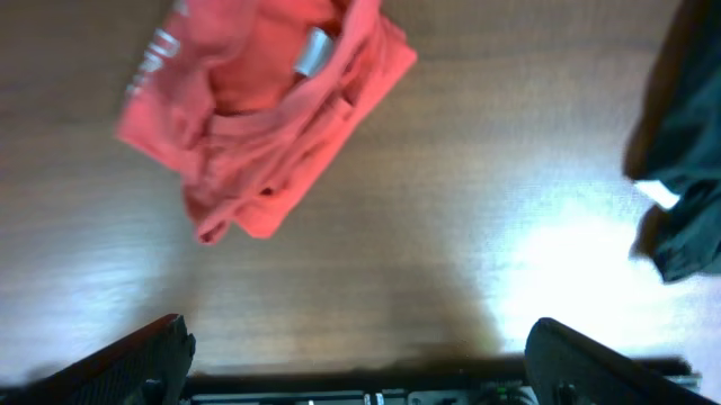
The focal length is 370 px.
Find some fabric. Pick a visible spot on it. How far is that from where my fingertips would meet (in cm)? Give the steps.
Where the fingertips would meet: pixel (356, 335), depth ≈ 9.5 cm
Fabric: pixel (246, 124), depth ≈ 26.4 cm
Ahead = object depth - fingertip depth = 26.4 - 9.5 = 16.9 cm
Right of the fingertips ≈ -8.0 cm
Down from the fingertips ≈ -9.1 cm
Distance = √(ahead² + right² + down²) = √(16.9² + (-8.0)² + (-9.1)²) = 20.8 cm
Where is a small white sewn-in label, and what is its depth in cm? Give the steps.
Pixel: (319, 46)
Opposite edges: (306, 74), (324, 33)
Apparent size = √((324 - 306)² + (74 - 33)²) = 45 px
Actual size ≈ 3.3 cm
Distance = focal length × actual size / apparent size = 370 × 3.3 / 45 = 27.1 cm
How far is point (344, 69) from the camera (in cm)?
27.2
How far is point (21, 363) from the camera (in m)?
0.457
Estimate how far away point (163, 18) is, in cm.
31.6
